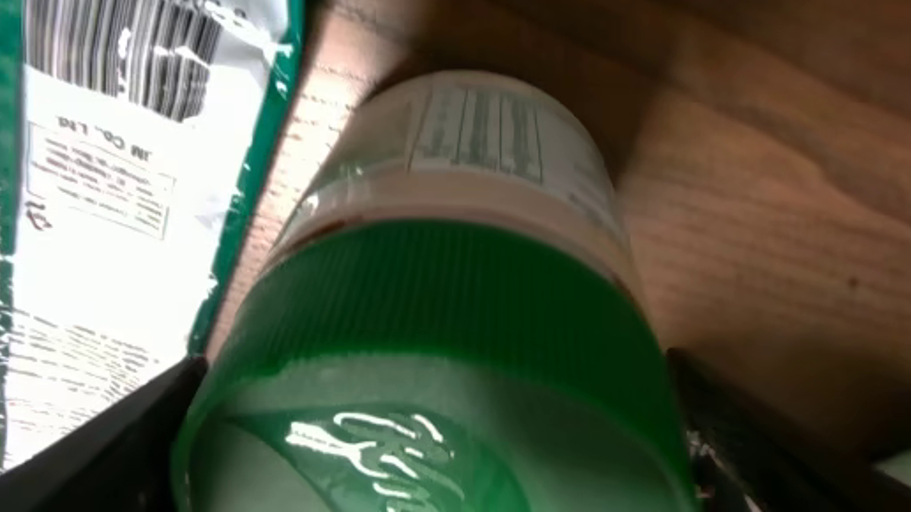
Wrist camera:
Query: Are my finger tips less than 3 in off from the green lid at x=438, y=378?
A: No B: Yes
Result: B
